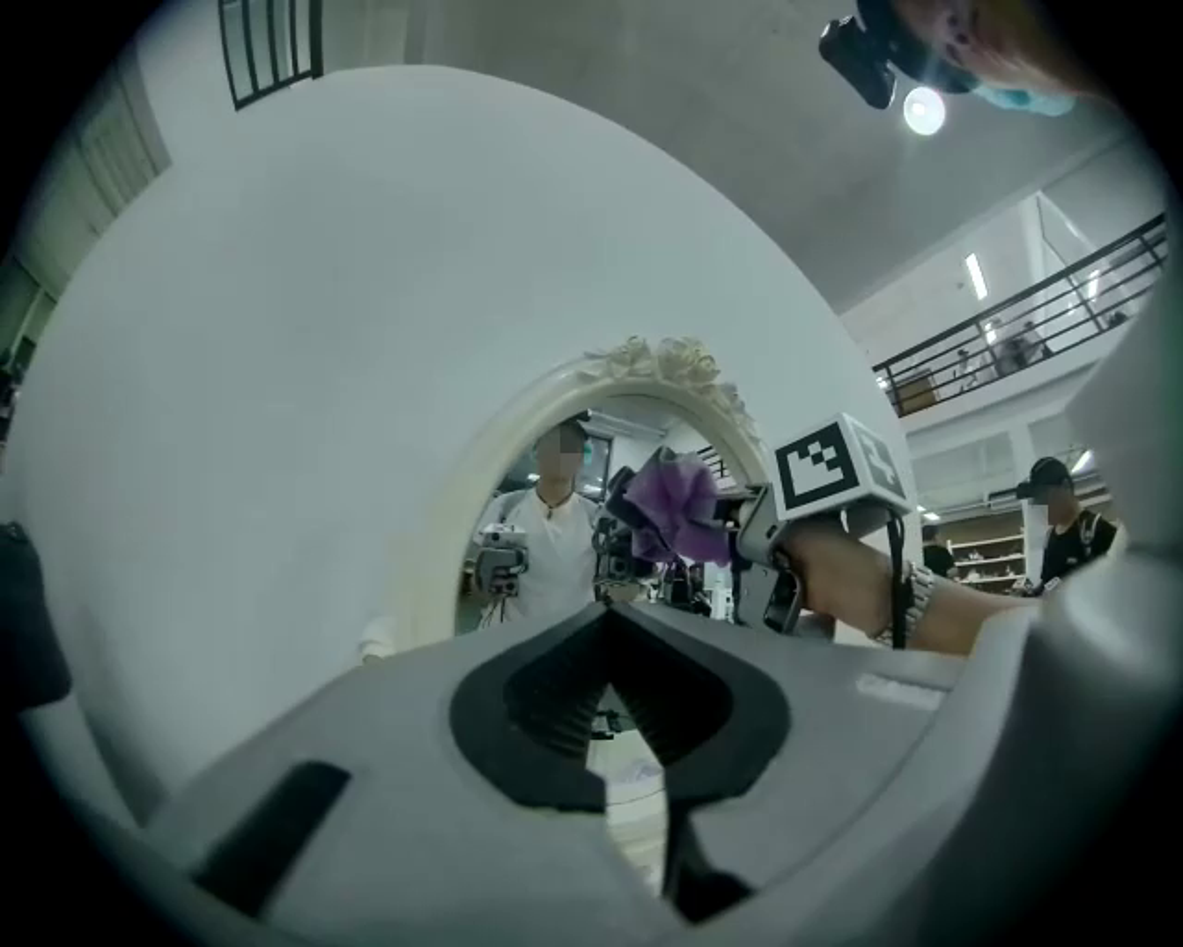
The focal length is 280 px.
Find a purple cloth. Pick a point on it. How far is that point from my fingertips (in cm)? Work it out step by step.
Where the fingertips would meet: at (617, 598), depth ≈ 11.0 cm
Purple cloth: at (675, 491), depth ≈ 29.5 cm
Ahead = object depth - fingertip depth = 29.5 - 11.0 = 18.5 cm
Right of the fingertips ≈ 7.6 cm
Down from the fingertips ≈ -3.1 cm
Distance = √(ahead² + right² + down²) = √(18.5² + 7.6² + (-3.1)²) = 20.2 cm
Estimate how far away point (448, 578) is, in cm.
23.7
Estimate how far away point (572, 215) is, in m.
0.408
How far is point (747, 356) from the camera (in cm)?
47.9
